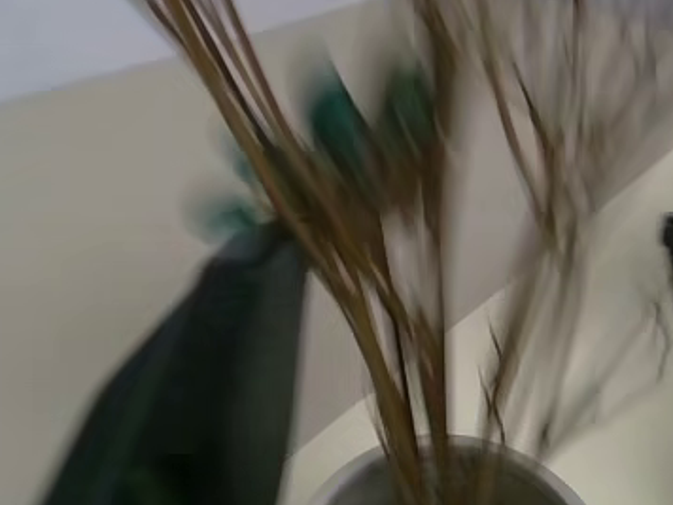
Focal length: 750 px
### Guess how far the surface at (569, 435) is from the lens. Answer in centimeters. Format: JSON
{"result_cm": 29.4}

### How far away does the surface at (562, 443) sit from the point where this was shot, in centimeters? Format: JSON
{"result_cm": 29.1}

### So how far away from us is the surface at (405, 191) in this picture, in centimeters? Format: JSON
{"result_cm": 9.7}

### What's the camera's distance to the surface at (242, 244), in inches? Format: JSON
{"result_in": 3.8}

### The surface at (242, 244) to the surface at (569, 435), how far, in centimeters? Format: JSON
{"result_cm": 23.4}

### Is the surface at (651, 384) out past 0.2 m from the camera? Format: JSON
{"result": true}

